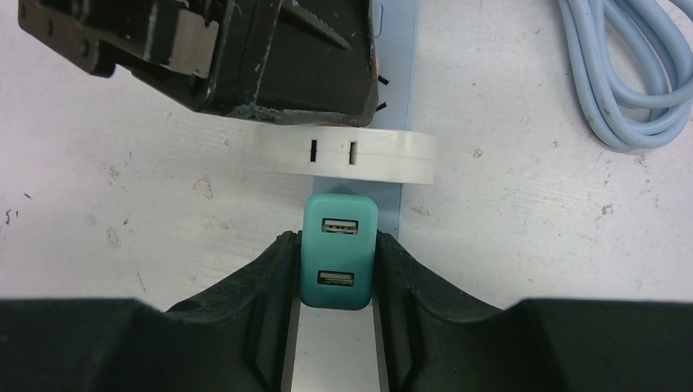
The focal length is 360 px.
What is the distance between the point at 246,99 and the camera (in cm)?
6.7

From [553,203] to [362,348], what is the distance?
0.436 ft

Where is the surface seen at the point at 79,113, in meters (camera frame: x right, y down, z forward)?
(-0.153, -0.047, 0.203)

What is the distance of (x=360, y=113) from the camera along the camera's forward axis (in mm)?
127

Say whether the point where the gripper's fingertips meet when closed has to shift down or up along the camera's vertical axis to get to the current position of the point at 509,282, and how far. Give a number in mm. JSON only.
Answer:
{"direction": "down", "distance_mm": 30}

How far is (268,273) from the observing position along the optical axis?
9.6 centimetres

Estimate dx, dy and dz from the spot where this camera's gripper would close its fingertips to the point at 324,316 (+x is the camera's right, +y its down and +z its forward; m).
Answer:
(-0.008, 0.049, 0.047)

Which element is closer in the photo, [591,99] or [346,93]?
[346,93]

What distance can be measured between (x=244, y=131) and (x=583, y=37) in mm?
190

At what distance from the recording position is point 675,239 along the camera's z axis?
0.634 ft

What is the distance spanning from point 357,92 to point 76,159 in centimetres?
18.0

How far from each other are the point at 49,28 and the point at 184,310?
0.219 ft

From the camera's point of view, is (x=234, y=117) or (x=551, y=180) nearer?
(x=234, y=117)

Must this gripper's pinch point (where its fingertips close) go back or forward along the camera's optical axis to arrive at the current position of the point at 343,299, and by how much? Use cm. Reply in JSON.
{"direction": "back", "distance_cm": 2.3}

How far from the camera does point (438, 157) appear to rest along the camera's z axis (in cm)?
19.8

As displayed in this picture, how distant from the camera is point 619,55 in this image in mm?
197

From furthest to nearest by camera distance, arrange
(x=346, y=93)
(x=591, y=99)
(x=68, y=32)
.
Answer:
(x=591, y=99), (x=346, y=93), (x=68, y=32)

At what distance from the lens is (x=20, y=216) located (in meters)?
0.20

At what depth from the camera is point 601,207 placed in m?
0.20

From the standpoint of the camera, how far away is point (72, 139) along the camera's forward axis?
7.98 inches

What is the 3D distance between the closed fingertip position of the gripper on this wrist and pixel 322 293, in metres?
0.03

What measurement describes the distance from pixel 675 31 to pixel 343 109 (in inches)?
7.56

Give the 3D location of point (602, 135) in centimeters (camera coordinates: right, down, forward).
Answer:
(14.0, -3.3, 19.0)

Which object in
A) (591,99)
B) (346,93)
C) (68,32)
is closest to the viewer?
(68,32)

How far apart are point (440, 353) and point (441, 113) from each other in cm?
16.4

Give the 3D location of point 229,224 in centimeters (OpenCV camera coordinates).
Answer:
(-6.4, 1.6, 19.9)
